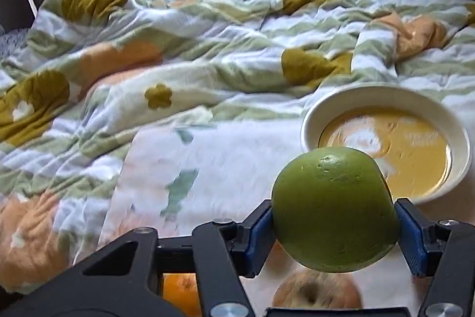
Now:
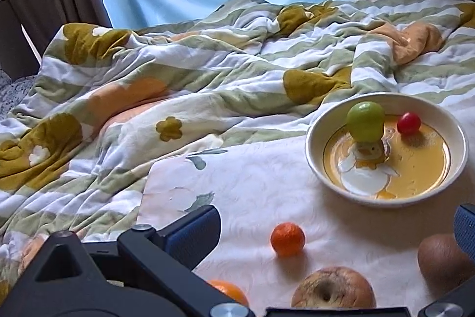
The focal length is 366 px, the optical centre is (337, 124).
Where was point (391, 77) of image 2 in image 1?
[392, 69]
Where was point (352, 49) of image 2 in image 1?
[355, 35]
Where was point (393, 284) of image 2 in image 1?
[382, 290]
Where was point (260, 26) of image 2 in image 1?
[263, 1]
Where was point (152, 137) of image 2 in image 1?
[139, 104]
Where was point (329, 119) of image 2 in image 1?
[327, 106]
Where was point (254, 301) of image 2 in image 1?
hidden
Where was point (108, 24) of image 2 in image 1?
out of view
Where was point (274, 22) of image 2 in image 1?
out of view
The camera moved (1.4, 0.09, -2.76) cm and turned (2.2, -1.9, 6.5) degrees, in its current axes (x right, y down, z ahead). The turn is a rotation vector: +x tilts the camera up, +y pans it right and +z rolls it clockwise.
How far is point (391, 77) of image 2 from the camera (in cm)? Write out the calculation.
Same point in image 1: (392, 69)
Lens distortion: small
With the camera's turn undone = (392, 69) rotated by (-2.2, 1.9, -6.5) degrees = (398, 76)
Disparity in x = 398 - 391 = 7 px, too small to triangulate
Depth by eye ≈ 91.7 cm
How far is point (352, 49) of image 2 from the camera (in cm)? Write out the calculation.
Same point in image 1: (355, 35)
Lens distortion: small
With the camera's turn undone = (355, 35) rotated by (-2.2, 1.9, -6.5) degrees = (358, 47)
Disparity in x = 358 - 352 = 6 px, too small to triangulate
Depth by eye ≈ 103.8 cm
